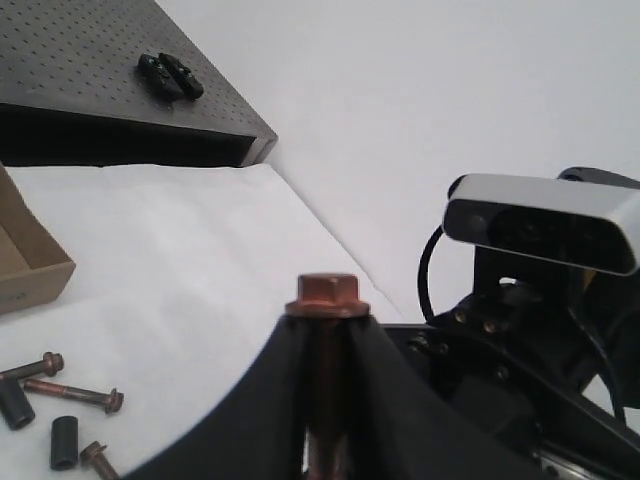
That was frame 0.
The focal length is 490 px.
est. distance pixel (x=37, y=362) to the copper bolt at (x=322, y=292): 38.9 cm
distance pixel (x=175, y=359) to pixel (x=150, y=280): 10.4 cm
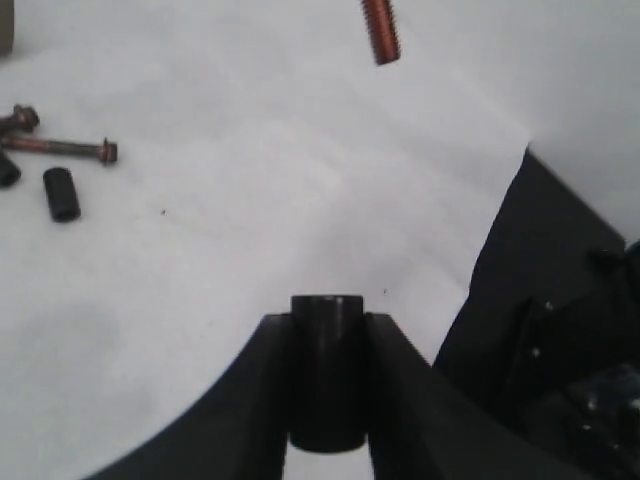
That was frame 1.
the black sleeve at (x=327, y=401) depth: 10.5 cm
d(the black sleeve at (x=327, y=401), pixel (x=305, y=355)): 1.1 cm
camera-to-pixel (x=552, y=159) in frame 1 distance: 74.7 cm
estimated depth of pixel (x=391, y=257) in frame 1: 47.6 cm
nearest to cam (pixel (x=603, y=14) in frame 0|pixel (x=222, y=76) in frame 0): Pixel (x=603, y=14) in frame 0
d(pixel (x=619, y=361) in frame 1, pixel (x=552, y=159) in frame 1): 39.9 cm
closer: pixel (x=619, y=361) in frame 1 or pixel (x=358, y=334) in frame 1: Pixel (x=358, y=334) in frame 1
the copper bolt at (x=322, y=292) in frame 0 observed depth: 10.8 cm
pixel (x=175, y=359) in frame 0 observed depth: 50.5 cm
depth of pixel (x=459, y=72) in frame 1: 75.4 cm
